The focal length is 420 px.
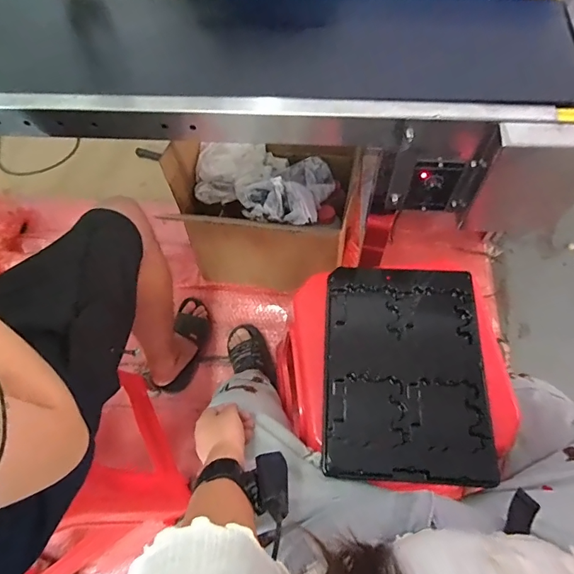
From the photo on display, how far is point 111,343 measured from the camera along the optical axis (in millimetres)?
631

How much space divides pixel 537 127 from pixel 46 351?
638mm

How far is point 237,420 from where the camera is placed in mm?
562

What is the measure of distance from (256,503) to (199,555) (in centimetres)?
20.2

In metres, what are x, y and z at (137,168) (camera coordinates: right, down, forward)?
(-0.526, -0.416, 1.490)

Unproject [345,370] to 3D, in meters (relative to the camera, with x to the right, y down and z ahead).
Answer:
(0.082, 0.116, 0.591)

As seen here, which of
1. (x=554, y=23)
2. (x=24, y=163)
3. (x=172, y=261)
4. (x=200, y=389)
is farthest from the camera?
(x=24, y=163)

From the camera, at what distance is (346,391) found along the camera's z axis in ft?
1.901

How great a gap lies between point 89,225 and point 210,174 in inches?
15.33

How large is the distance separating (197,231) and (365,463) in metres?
0.719

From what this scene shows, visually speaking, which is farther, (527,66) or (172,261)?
(172,261)

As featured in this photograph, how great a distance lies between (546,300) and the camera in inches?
47.82

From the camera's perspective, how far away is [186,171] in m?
0.983

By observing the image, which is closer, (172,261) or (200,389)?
(200,389)

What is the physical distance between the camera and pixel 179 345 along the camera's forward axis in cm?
107.0

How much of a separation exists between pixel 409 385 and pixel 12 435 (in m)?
0.453

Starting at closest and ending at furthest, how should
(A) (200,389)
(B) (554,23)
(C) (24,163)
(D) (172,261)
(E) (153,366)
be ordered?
(B) (554,23) → (E) (153,366) → (A) (200,389) → (D) (172,261) → (C) (24,163)

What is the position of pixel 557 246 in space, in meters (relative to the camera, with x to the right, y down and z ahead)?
(0.865, -0.129, 1.343)

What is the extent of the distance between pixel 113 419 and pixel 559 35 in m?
1.180

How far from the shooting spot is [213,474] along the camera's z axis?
44.9cm

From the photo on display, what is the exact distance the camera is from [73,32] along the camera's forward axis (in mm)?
647

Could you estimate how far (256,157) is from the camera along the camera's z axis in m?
1.071

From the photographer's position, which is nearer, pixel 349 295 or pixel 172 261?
pixel 349 295
